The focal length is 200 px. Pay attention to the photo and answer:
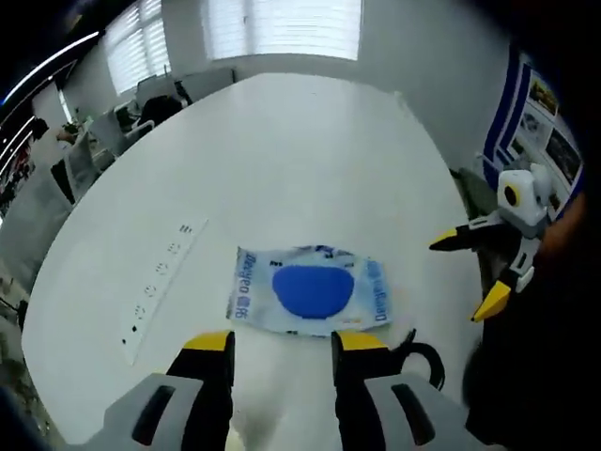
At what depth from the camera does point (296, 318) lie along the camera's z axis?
0.250m

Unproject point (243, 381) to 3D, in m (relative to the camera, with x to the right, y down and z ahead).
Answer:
(-0.067, 0.194, 0.213)

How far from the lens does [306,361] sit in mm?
226

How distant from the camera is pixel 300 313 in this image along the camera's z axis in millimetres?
253

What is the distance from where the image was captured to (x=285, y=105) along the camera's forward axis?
2.128ft

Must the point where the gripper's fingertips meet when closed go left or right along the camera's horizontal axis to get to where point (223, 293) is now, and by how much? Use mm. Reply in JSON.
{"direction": "left", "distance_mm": 105}

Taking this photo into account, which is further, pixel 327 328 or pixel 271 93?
pixel 271 93

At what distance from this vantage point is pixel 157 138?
2.024ft

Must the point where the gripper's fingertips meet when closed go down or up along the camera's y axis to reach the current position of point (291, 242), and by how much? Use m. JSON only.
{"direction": "up", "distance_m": 0.041}

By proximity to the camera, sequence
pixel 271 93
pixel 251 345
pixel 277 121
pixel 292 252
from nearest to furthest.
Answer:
pixel 251 345, pixel 292 252, pixel 277 121, pixel 271 93

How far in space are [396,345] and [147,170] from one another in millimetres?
760

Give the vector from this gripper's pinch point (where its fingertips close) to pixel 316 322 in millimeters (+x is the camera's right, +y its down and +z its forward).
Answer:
(34, 64, 124)

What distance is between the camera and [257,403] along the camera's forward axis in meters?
0.195

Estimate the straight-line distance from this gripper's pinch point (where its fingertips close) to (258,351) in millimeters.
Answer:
159

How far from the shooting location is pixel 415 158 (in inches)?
17.94

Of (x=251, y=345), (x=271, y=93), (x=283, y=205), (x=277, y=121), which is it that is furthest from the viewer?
(x=271, y=93)

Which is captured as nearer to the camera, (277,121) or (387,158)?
(387,158)

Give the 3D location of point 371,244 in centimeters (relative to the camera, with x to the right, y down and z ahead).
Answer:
(12.9, 1.2, 31.4)

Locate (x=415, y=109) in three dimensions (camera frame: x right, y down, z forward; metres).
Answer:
(1.149, -1.203, 1.325)

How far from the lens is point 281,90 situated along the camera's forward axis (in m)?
0.785

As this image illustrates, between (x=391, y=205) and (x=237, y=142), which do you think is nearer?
(x=391, y=205)

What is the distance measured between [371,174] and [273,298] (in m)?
0.336

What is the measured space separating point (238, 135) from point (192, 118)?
1.210ft

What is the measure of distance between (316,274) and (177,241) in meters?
0.266

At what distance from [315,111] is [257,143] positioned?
0.942ft

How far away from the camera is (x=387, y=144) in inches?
19.16

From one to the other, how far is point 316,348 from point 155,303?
274 mm
